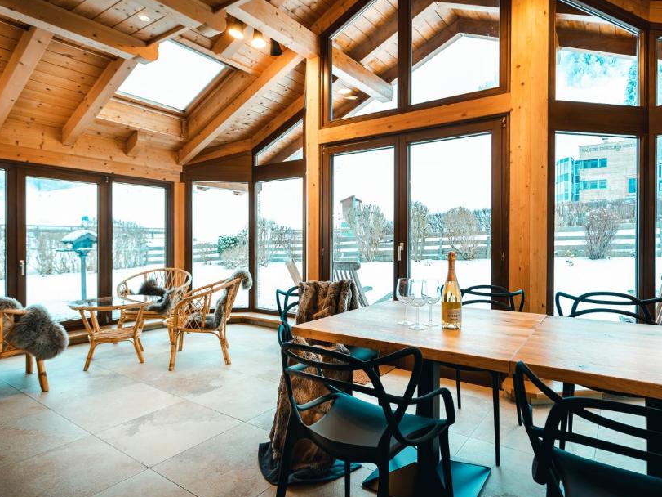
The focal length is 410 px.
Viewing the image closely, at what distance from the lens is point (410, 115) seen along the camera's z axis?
3.90 m

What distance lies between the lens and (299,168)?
5.52 metres

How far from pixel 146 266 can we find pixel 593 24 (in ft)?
19.2

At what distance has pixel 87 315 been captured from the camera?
208 inches

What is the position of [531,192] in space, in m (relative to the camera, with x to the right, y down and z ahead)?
(1.61, -0.45, 3.22)

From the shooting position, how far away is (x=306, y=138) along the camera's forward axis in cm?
475

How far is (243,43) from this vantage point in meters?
4.45

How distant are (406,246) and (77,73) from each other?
12.6ft

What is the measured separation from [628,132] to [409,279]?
8.92 feet

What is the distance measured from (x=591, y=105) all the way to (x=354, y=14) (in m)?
2.55

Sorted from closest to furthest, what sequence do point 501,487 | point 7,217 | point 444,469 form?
point 444,469 < point 501,487 < point 7,217

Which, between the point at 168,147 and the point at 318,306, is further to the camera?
the point at 168,147

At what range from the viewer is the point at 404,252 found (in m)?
3.97

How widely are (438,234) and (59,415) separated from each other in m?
3.26

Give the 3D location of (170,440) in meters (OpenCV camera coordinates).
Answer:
(-0.96, 1.15, 2.51)

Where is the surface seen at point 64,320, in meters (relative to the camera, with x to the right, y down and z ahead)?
(-3.21, 0.87, 5.12)

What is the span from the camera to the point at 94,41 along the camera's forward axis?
3521 millimetres

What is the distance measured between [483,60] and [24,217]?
16.8ft

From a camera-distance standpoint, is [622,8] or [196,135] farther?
[196,135]

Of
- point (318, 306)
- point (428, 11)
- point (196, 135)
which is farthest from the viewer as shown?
point (196, 135)

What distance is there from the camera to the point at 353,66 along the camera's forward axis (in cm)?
451

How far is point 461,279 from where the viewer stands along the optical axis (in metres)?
3.65

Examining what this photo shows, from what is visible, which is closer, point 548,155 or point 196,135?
point 548,155
